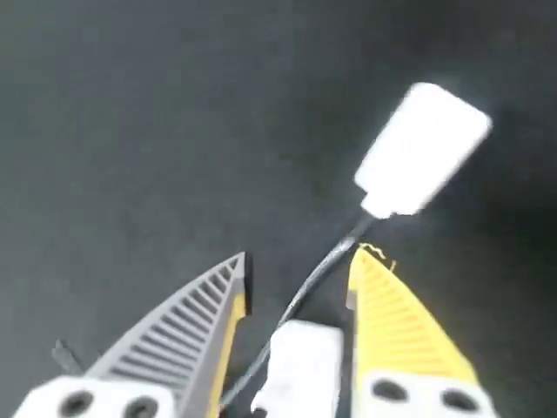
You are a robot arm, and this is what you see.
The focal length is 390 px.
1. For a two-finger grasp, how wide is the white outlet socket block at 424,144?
About 3.9 cm
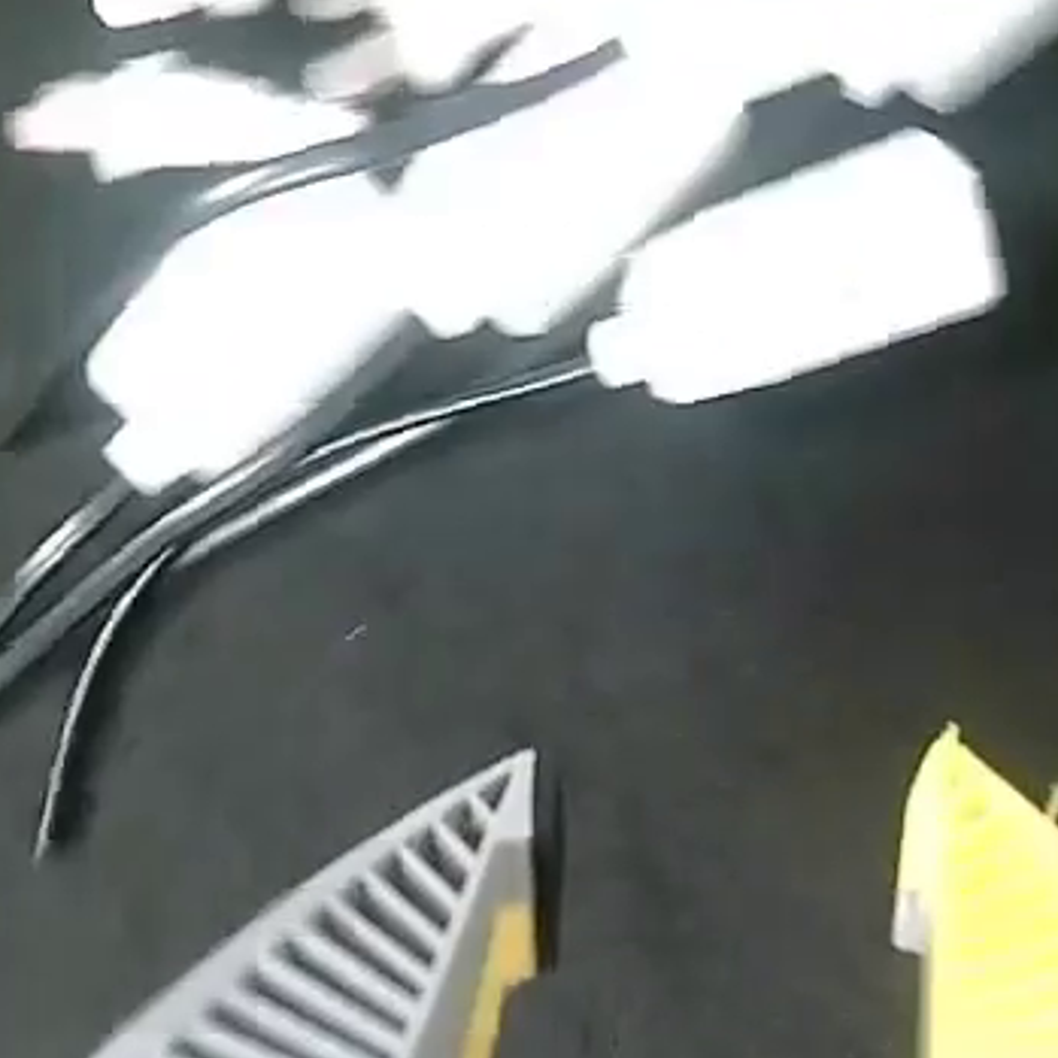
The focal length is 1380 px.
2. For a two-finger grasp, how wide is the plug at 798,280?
About 2.7 cm
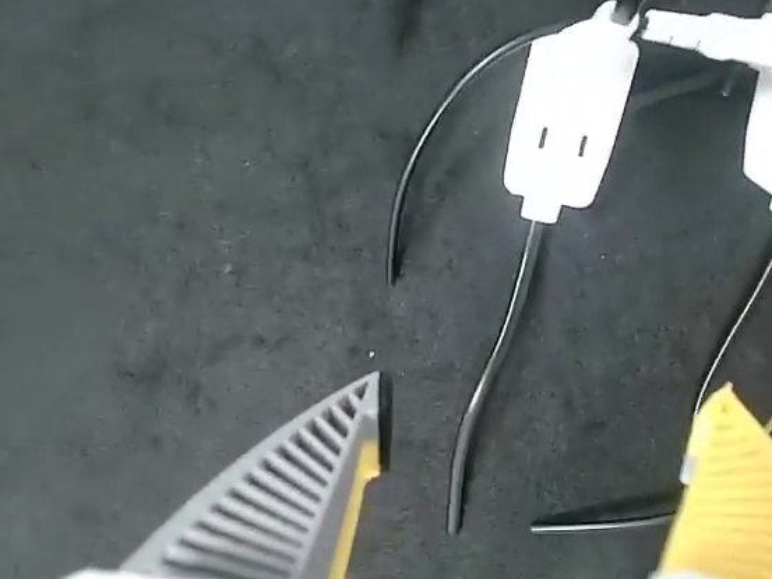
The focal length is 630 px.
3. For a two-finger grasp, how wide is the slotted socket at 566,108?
About 3.1 cm
